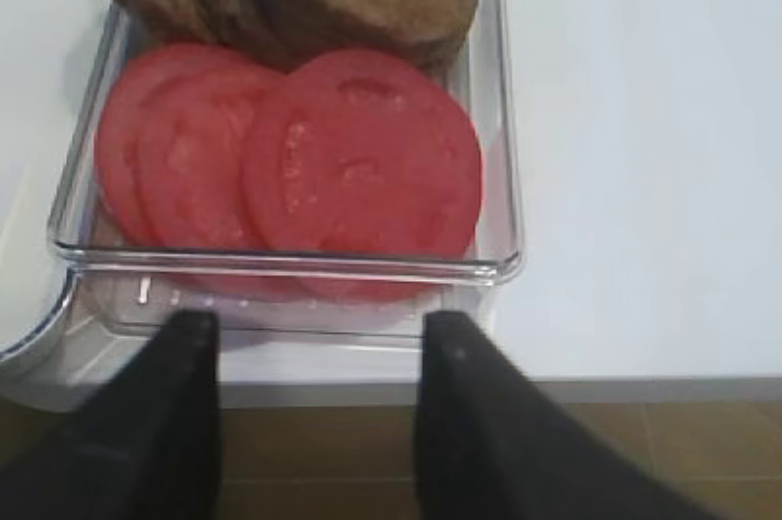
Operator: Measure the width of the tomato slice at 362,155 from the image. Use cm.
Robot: Close to 7.8 cm.
